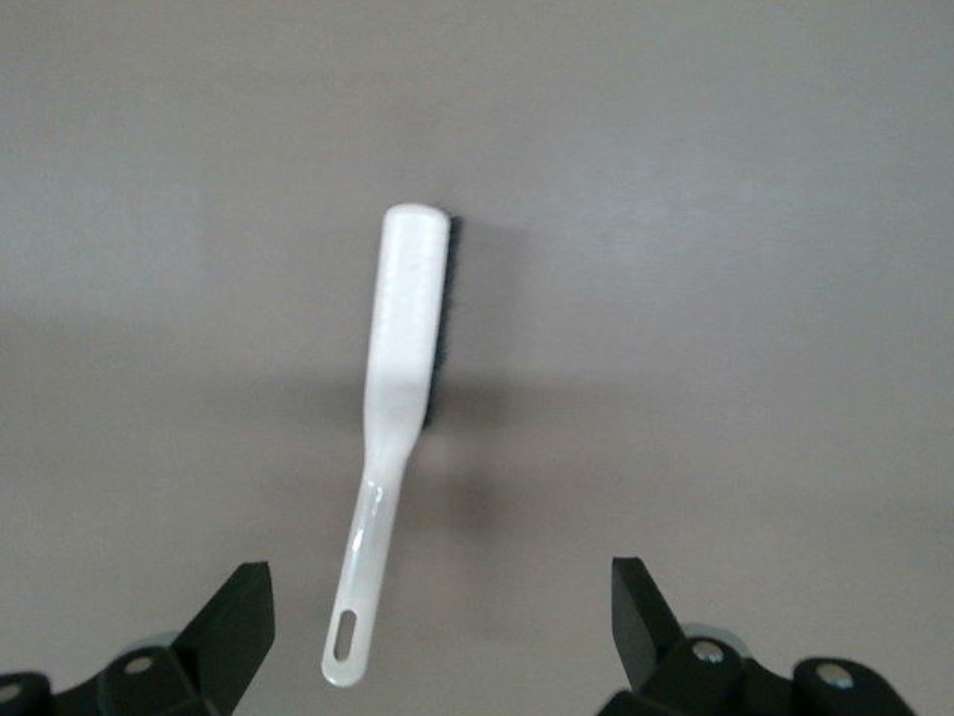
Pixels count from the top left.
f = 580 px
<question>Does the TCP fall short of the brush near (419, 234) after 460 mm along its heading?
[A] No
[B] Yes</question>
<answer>[A] No</answer>
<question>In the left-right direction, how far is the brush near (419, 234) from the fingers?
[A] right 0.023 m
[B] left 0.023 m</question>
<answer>[B] left 0.023 m</answer>
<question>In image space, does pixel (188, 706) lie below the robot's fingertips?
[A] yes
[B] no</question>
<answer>[A] yes</answer>
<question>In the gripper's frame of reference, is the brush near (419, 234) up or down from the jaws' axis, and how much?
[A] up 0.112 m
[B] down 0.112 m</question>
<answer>[A] up 0.112 m</answer>
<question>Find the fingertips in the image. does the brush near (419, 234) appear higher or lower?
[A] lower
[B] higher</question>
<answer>[B] higher</answer>
